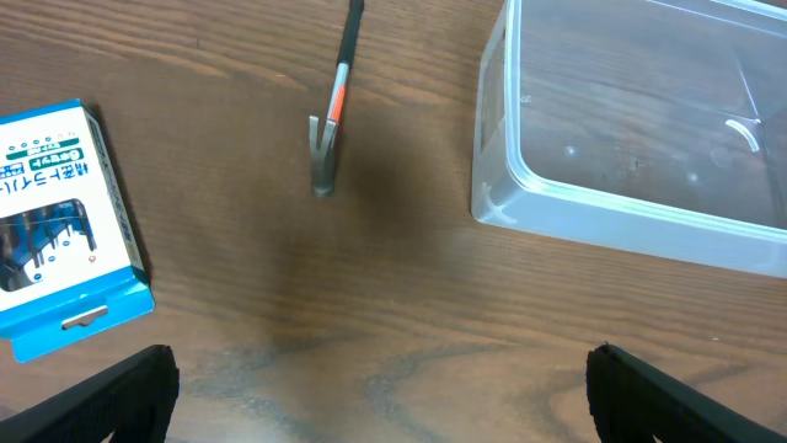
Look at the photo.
camera range to the container at <630, 149>: 0.350 m.
lateral correction for the container at <630, 149>: Right: 0.207 m.
